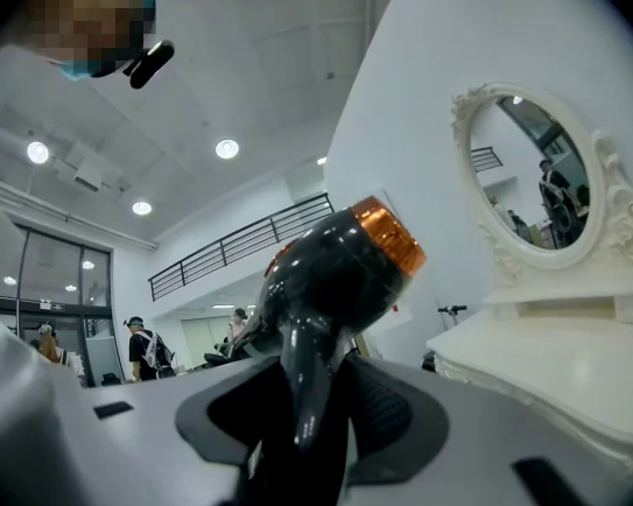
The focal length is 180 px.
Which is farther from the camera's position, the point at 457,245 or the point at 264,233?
the point at 264,233

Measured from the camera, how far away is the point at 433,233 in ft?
3.502

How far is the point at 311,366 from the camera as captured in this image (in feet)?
0.293

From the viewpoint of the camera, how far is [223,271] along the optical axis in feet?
13.542

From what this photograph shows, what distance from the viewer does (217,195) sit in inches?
182.24

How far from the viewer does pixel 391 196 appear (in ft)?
4.712

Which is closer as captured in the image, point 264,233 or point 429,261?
point 429,261

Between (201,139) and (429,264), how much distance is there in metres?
5.036

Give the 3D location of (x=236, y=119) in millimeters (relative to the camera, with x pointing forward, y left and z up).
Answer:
(3349, 1816, 3103)

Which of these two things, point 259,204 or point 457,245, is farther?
point 259,204

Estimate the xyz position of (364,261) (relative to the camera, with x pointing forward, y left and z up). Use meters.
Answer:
(0.099, -0.027, -0.005)

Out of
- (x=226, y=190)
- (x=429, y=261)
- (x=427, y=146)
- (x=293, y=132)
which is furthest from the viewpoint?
(x=226, y=190)

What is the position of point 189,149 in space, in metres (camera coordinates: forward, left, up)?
(3.439, 3.060, 2.576)

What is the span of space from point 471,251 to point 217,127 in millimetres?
4960

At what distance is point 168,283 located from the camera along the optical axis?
4.388m

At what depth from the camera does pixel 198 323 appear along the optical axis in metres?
5.064

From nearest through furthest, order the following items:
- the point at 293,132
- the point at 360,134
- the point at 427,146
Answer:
the point at 427,146 < the point at 360,134 < the point at 293,132

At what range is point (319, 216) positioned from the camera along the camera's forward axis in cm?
412.8

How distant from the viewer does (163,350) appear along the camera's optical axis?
2.162 m

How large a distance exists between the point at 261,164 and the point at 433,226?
4.620 metres

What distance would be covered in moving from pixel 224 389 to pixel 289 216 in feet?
14.154

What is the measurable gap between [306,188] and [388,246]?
4678 millimetres

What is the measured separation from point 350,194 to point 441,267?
1754mm
